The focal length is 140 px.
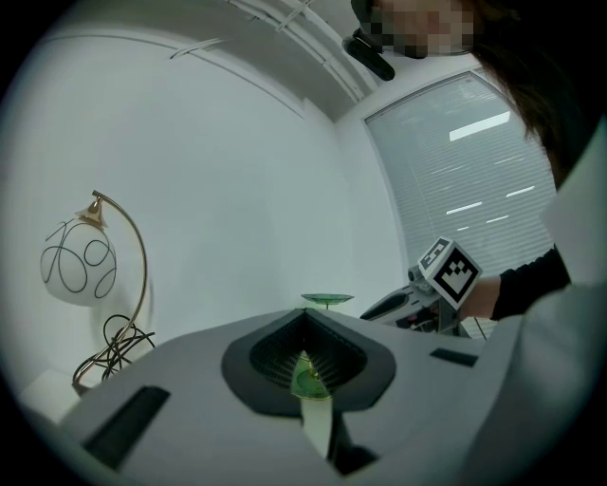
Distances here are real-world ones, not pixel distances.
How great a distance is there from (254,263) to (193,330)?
0.250 meters

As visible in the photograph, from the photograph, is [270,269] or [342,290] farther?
[342,290]

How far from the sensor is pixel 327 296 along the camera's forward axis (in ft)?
1.420

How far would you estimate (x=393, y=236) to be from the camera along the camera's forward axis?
715mm

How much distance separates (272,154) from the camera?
57.1 cm

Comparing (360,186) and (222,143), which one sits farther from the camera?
(360,186)

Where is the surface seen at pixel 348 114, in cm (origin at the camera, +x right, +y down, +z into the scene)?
(45.8, -129.0, 114.3)

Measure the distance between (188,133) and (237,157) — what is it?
0.193m

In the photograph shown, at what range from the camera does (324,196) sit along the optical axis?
0.775 metres

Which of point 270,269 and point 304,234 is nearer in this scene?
point 270,269

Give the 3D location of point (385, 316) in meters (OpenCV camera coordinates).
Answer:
(0.123, 0.114, 0.183)

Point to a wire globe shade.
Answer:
(78, 258)

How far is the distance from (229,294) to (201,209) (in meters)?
0.247

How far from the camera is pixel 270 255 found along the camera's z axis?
47.0 centimetres

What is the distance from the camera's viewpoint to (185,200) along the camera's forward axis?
1.031 ft

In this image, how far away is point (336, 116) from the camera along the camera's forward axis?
4.161 ft

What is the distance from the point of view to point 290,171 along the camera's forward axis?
2.058ft

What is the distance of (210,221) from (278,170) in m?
0.365
